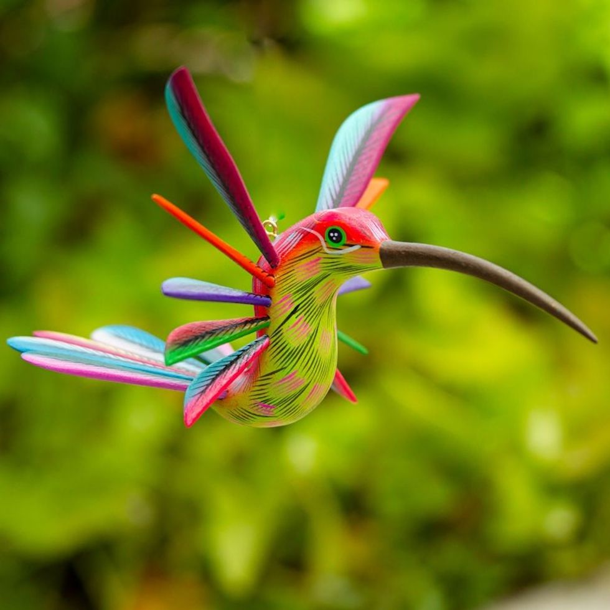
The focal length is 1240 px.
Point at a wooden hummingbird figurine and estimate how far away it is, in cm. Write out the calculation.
Position in the image: (278, 285)
Endpoints: (47, 368), (417, 98)
Apparent size = sqrt((417 - 47)**2 + (368 - 98)**2) = 458 px
Real size ~ 14.0 cm
Distance = focal length * real size / apparent size = 1240 * 14.0 / 458 = 37.9 cm
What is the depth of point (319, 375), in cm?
38.0
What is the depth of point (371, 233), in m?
0.358
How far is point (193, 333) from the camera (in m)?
0.352
